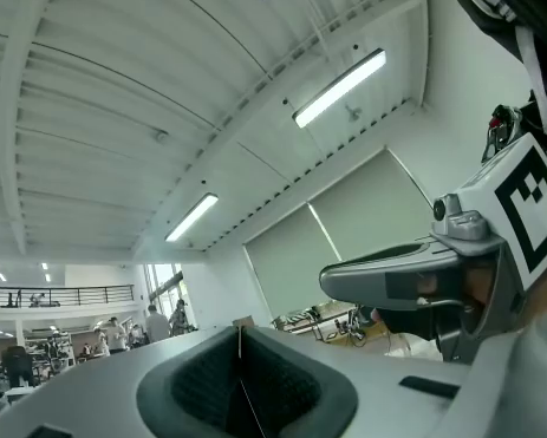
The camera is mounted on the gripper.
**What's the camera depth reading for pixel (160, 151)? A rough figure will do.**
about 1.8 m

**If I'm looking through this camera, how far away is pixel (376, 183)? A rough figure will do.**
about 3.4 m

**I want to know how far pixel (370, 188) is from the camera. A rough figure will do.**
about 3.4 m

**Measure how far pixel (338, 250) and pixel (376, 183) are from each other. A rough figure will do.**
about 1.5 m

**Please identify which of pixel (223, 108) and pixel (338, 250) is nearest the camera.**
pixel (223, 108)

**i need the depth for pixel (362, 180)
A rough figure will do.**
about 3.5 m

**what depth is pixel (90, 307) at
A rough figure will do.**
about 3.2 m

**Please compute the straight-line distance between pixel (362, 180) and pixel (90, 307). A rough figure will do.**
about 7.8 m

